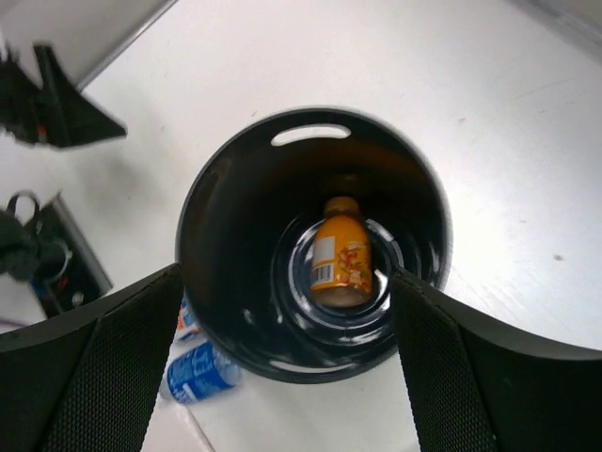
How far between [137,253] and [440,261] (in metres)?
0.472

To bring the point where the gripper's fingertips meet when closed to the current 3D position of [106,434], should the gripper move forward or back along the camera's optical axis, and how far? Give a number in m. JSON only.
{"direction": "back", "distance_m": 0.057}

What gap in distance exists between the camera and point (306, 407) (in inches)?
18.16

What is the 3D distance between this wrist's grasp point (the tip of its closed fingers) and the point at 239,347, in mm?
132

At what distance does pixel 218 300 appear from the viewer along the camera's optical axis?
29.3 centimetres

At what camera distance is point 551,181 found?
446 millimetres

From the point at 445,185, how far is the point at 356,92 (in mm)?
184

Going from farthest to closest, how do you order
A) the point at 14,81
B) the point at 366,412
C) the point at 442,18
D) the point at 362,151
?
the point at 442,18
the point at 366,412
the point at 14,81
the point at 362,151

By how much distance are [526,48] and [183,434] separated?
68.8 centimetres

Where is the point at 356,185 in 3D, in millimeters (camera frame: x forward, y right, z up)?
(389, 58, 48)

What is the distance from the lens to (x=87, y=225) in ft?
1.951

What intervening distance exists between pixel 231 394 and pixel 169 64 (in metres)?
0.533

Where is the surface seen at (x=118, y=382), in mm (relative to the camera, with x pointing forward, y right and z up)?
(98, -49, -41)

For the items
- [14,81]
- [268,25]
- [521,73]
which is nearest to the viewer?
[14,81]

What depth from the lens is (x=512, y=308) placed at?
42.9 centimetres

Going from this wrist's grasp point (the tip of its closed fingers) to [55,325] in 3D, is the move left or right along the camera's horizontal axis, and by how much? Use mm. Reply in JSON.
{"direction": "left", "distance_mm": 51}

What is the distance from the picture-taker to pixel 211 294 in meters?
0.288

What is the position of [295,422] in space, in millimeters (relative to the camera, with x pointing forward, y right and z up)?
(461, -7, -240)

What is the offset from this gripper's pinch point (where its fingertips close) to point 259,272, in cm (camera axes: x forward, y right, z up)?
(22.9, -3.7, -2.5)

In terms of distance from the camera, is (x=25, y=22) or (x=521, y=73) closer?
(x=521, y=73)

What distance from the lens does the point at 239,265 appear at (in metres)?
0.342

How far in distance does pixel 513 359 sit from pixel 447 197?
0.443m

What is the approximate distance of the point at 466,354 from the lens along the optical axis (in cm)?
7.8

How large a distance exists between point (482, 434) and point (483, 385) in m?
0.011

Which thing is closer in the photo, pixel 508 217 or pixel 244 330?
pixel 244 330

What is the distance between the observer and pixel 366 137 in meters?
0.288

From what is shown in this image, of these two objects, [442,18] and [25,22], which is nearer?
[442,18]
